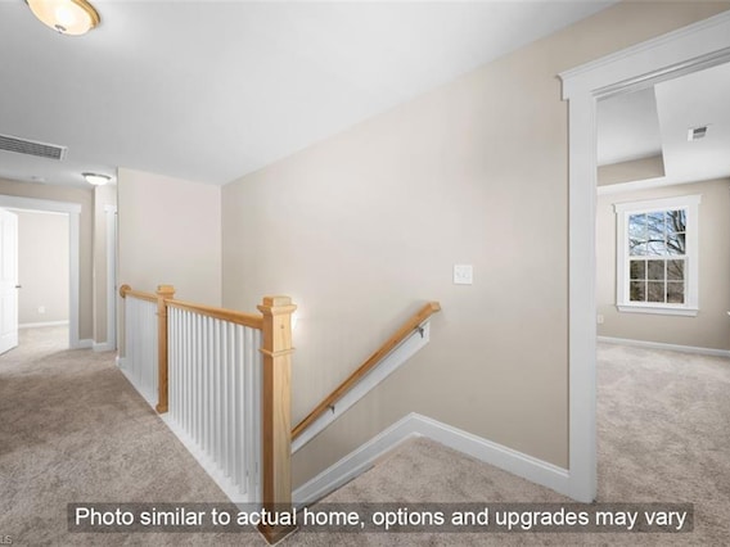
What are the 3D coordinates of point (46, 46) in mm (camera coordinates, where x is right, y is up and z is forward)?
(-1728, 1234, 1857)

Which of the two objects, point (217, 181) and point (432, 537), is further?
point (217, 181)

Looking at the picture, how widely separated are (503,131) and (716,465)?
230 cm

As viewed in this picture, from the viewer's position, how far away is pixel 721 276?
4387 mm

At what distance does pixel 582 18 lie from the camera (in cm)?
162

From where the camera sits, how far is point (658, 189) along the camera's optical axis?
15.9 ft

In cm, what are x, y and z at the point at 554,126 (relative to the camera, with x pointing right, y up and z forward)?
(97, 75, 171)

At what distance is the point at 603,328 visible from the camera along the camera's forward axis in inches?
207

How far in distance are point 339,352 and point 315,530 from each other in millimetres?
1585

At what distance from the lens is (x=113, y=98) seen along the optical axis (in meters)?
2.42

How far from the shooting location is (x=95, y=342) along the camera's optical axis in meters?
4.85

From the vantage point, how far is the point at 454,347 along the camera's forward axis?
210cm

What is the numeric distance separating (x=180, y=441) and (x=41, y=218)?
725cm

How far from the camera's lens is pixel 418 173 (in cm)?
232

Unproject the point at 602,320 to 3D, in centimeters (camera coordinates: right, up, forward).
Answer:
(374, -74, 527)

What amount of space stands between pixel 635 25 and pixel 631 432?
249 cm

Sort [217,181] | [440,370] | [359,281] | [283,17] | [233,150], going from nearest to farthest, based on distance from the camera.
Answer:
[283,17]
[440,370]
[359,281]
[233,150]
[217,181]

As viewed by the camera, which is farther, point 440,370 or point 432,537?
point 440,370

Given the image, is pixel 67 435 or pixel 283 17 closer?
pixel 283 17

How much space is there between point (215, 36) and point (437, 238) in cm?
168

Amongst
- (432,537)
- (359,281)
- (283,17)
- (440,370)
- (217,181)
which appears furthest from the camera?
(217,181)

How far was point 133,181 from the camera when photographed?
405cm

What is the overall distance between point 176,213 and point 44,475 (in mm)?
3251
